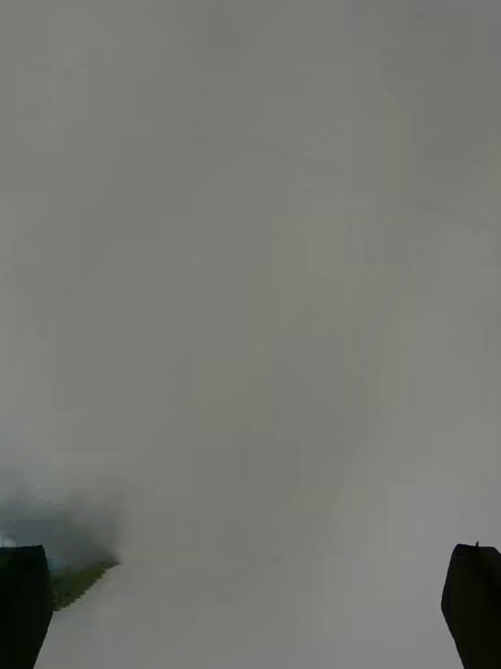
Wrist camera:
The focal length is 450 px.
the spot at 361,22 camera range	31.1 cm.
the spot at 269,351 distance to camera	31.1 cm.
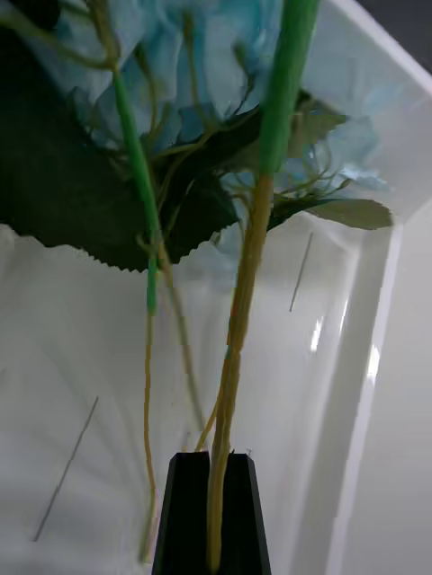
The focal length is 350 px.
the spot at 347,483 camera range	24.2 cm.
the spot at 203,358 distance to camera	23.4 cm.
